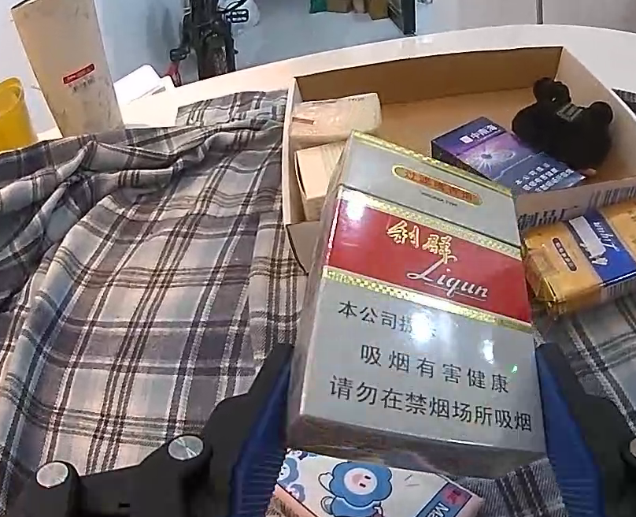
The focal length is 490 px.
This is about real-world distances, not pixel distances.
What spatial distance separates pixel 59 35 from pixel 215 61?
1550mm

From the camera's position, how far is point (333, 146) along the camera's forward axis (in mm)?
278

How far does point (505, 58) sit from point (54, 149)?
38.9 centimetres

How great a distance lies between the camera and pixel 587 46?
19.24 inches

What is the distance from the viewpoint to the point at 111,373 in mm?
250

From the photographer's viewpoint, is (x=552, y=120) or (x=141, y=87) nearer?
(x=552, y=120)

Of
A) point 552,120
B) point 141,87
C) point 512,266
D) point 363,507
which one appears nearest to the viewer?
point 512,266

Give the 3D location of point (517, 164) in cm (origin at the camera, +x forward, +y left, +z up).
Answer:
(28.4, -12.5, 6.0)

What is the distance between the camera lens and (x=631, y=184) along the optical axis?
9.24 inches

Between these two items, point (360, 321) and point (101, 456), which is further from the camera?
point (101, 456)

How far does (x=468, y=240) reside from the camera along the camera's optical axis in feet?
0.412

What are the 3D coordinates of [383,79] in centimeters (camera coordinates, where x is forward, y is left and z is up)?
(37.7, -5.1, 14.7)

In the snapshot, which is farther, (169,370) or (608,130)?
(608,130)

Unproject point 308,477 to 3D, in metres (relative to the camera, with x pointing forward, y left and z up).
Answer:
(0.165, 0.006, -0.080)

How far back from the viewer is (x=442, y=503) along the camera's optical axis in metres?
0.155

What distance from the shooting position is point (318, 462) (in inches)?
6.75

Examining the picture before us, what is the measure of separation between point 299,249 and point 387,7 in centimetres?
288.9

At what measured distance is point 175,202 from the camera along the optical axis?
1.159 feet

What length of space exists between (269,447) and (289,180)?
0.205m

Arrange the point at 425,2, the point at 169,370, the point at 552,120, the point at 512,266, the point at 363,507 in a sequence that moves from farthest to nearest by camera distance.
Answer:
the point at 425,2 → the point at 552,120 → the point at 169,370 → the point at 363,507 → the point at 512,266

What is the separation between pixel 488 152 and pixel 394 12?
2.701 meters

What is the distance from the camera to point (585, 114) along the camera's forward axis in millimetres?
283
